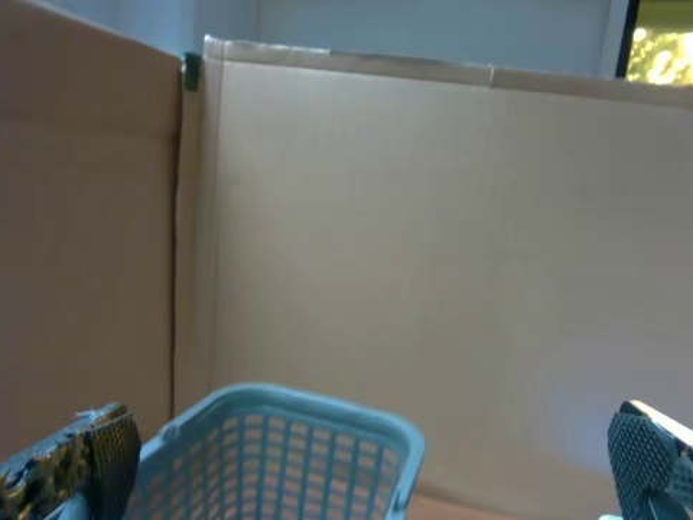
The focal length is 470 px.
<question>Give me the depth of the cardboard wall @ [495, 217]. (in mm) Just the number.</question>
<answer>775</answer>
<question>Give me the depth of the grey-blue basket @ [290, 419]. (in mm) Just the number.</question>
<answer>688</answer>
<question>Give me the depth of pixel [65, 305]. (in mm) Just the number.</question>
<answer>679</answer>
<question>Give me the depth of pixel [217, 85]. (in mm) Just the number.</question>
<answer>887</answer>
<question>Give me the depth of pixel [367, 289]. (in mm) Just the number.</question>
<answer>868</answer>
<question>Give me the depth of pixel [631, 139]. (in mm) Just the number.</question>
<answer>691</answer>
